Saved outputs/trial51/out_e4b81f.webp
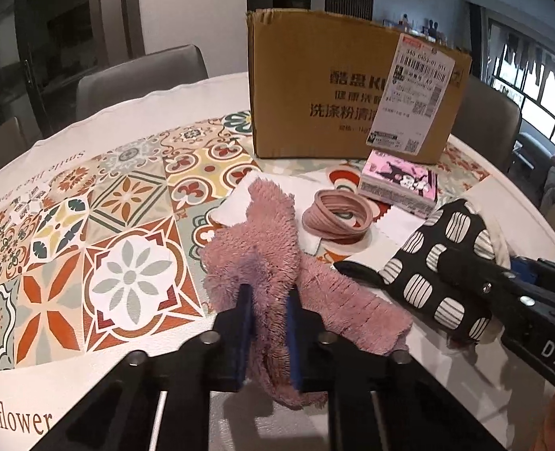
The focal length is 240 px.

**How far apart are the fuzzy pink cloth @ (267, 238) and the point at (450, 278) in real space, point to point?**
0.106 metres

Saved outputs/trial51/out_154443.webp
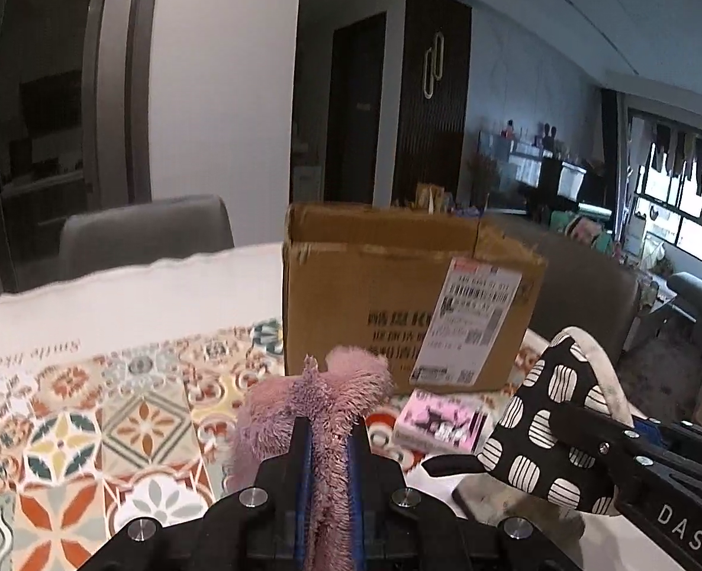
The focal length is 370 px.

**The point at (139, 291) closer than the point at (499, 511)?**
No

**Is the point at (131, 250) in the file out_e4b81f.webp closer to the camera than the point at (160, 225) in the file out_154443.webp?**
Yes

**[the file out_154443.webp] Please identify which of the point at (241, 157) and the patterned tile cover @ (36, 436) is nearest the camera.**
The patterned tile cover @ (36, 436)

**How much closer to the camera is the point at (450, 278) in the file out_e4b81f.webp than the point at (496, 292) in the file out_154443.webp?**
0.193 metres

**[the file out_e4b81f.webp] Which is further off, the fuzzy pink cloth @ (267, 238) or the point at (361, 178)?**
The point at (361, 178)

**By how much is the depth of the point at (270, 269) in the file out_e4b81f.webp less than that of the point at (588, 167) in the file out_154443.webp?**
3.519 metres

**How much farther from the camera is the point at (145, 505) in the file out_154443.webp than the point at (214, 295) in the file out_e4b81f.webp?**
0.075 metres

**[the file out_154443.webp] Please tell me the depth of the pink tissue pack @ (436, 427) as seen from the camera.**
0.270 metres

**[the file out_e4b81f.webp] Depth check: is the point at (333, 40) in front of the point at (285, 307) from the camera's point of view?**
No

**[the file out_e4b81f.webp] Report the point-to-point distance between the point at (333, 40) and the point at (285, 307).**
0.198 metres

